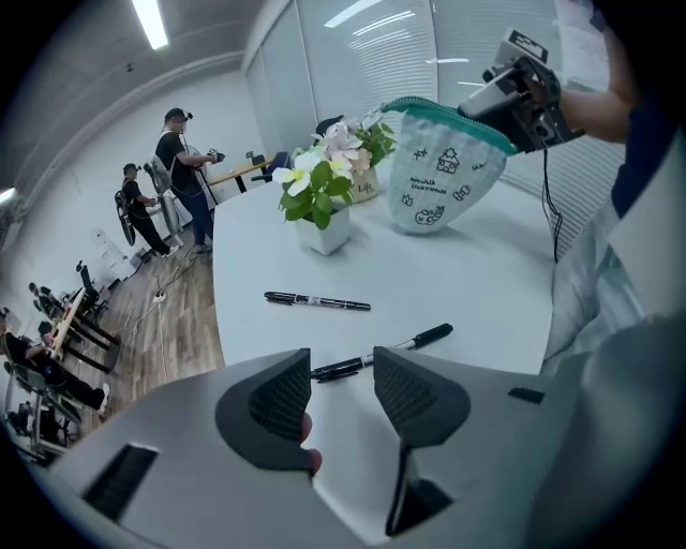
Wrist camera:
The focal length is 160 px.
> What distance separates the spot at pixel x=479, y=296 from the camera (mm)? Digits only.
173
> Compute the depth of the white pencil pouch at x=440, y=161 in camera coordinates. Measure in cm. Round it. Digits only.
15
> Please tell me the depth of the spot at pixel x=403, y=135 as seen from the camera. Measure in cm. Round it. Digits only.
15
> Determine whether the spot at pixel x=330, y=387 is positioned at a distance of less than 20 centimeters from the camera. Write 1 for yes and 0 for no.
1
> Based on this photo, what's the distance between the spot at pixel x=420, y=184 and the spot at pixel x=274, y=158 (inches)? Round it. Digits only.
74
